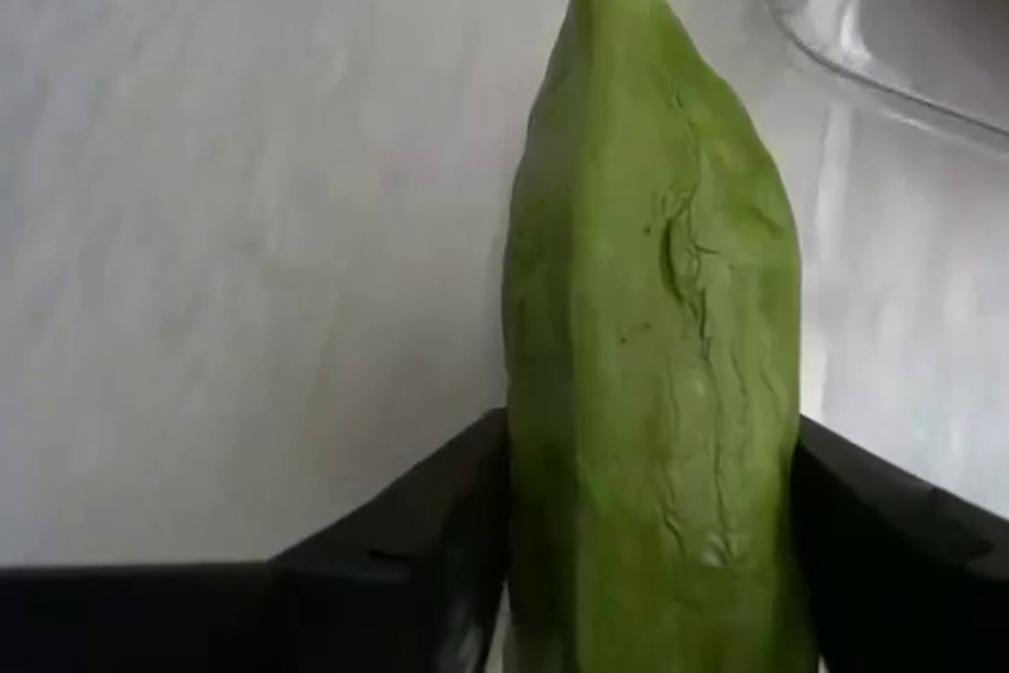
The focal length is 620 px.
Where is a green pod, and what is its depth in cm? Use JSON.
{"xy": [654, 368], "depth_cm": 7.9}
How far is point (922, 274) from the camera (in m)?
0.152
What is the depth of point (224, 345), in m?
0.148
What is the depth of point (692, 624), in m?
0.076
